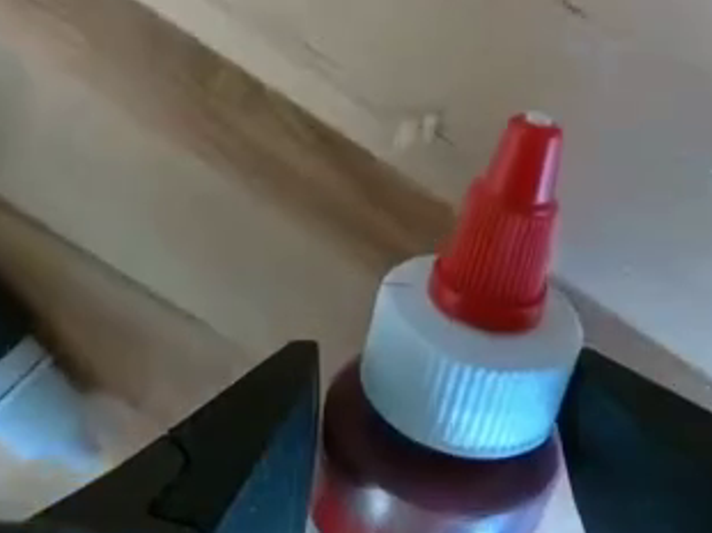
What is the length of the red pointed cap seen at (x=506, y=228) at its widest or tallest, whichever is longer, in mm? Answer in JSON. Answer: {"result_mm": 26}
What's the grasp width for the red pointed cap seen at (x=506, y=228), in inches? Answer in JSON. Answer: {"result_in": 0.4}
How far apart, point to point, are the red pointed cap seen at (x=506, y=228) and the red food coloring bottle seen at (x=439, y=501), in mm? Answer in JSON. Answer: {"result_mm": 34}
